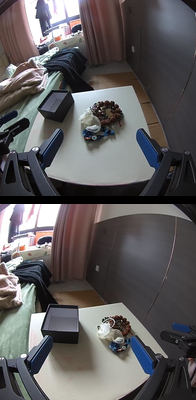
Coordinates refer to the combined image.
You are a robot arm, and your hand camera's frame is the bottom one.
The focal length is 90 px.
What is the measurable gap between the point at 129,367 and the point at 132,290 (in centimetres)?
73.2

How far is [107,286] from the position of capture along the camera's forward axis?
1203 millimetres

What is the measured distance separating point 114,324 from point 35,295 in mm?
536

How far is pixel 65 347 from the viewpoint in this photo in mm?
233

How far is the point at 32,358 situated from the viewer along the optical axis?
0.174 feet

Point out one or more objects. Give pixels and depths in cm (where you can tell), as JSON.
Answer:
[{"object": "cream table", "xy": [90, 362], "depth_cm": 21.1}, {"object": "open black box", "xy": [61, 324], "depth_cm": 29.7}, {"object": "blue cord bracelet", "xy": [118, 346]}, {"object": "black throw", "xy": [34, 274], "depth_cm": 57.5}, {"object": "sheer white pouch", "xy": [109, 332], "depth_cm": 27.3}, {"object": "bed", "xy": [0, 324]}]

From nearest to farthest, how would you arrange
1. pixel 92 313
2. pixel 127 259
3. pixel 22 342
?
pixel 22 342
pixel 92 313
pixel 127 259

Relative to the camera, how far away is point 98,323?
343mm

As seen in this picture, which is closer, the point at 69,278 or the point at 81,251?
the point at 81,251

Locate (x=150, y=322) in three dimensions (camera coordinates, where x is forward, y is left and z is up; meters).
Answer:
(0.668, -0.443, -0.161)

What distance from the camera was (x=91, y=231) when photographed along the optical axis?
127.1 centimetres

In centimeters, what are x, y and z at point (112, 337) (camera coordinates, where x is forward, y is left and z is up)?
(27.5, -4.7, -10.9)

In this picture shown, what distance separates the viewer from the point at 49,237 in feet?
3.91

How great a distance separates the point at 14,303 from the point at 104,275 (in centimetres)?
111.8

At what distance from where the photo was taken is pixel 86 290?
1.48 meters

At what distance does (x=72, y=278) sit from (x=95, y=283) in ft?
1.68

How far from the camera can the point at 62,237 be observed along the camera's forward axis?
1125 millimetres

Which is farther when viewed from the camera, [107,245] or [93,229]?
[93,229]
